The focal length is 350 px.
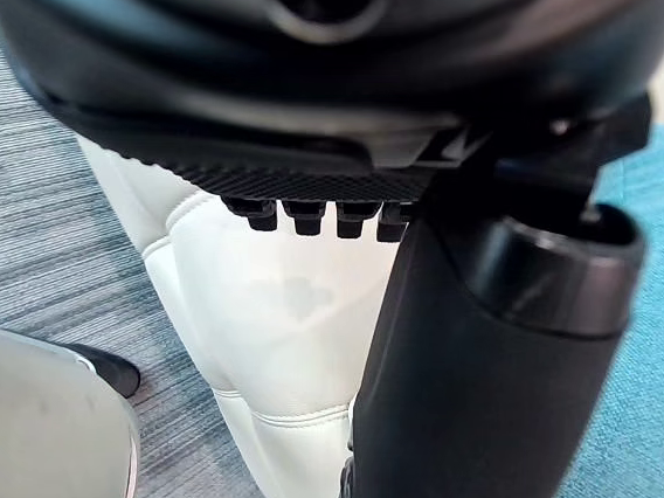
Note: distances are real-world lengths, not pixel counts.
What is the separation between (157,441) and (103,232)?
320mm

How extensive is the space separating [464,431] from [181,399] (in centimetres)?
58.4

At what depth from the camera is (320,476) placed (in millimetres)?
256

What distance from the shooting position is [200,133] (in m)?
0.048

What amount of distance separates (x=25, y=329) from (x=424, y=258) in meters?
0.594

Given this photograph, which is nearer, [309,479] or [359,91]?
[359,91]

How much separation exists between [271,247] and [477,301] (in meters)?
0.215

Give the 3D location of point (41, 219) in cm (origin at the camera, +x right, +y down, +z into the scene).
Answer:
(-39.8, -4.0, 49.1)

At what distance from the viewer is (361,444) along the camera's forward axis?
6.3 centimetres

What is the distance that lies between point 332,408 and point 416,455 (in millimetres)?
221

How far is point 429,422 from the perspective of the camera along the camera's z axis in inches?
1.93

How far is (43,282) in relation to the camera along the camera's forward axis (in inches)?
18.84

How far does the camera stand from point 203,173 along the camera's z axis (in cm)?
6.3

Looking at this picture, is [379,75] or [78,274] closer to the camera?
[379,75]

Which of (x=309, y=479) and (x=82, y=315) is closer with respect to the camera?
(x=309, y=479)

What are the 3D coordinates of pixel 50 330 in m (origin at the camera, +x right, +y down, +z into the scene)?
(-0.381, 0.111, 0.472)

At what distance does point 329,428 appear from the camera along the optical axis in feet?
0.827

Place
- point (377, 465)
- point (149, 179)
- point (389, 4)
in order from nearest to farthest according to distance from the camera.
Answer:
point (389, 4)
point (377, 465)
point (149, 179)

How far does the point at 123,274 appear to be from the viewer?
1.721 ft

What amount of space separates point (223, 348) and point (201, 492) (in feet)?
1.288

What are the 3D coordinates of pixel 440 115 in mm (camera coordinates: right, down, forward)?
(13, -16, 44)

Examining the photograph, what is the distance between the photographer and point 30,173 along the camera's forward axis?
49.4cm

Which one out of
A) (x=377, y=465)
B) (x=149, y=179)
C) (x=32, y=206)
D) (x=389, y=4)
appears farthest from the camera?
(x=32, y=206)
